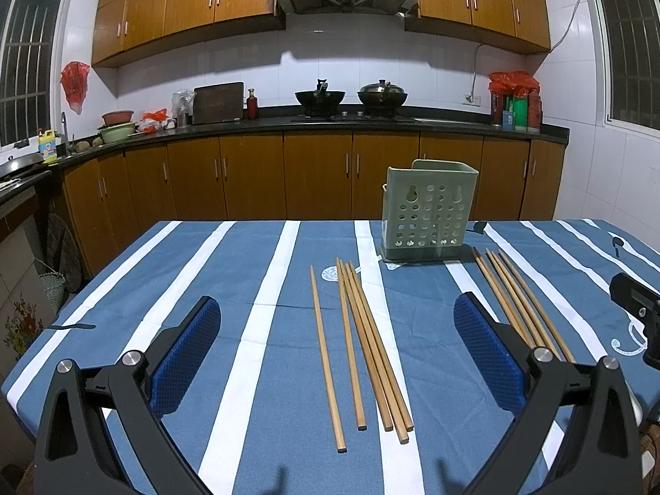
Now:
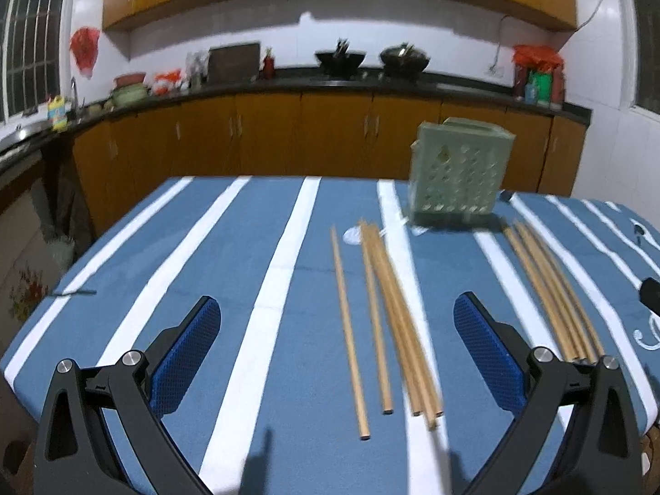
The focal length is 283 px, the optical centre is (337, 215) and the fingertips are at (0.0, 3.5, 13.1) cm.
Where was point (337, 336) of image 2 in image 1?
[315, 365]
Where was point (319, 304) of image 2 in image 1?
[299, 337]
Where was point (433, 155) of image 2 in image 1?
[402, 195]
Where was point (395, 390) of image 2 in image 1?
[368, 409]
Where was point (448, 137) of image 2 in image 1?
[415, 177]
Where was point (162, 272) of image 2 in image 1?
[156, 309]
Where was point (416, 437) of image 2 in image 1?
[389, 450]
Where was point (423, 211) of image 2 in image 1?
[395, 249]
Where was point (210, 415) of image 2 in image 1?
[203, 434]
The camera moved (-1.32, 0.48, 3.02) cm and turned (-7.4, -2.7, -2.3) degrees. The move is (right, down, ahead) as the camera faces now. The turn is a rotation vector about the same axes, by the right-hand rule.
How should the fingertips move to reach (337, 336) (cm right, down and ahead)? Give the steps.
In image 1: (315, 365)
Lens distortion: too large to triangulate
Depth by eye: about 21.9 cm
Right of the camera: about 0.0 cm
Down from the camera: about 10.0 cm
Offset = (right, down, depth) - fingertips = (0.0, 10.0, 21.9) - (0.0, 3.5, 13.1) = (0.0, 6.5, 8.8) cm
Between the fingers? no
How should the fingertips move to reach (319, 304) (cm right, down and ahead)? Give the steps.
In image 1: (299, 337)
Lens distortion: too large to triangulate
Depth by eye: about 25.0 cm
Right of the camera: about -1.7 cm
Down from the camera: about 8.1 cm
Offset = (right, down, depth) - fingertips = (-1.7, 8.1, 25.0) - (0.0, 3.5, 13.1) = (-1.7, 4.6, 11.9) cm
Between the fingers? no
